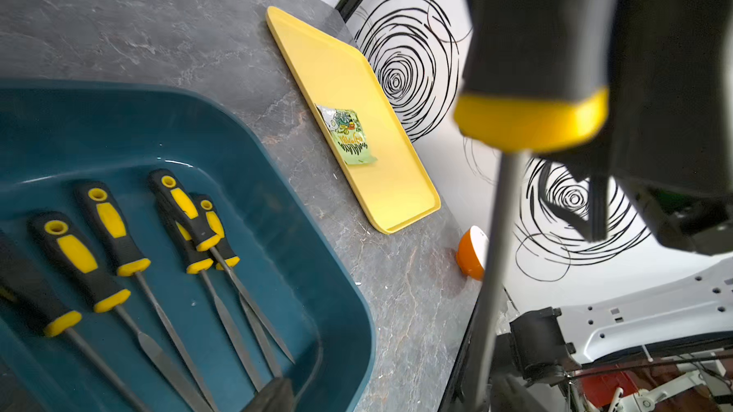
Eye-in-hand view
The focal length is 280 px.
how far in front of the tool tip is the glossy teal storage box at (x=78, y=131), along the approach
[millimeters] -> I'd say 114 mm.
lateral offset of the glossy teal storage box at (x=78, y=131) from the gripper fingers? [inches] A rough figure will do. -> That's 8 in left.
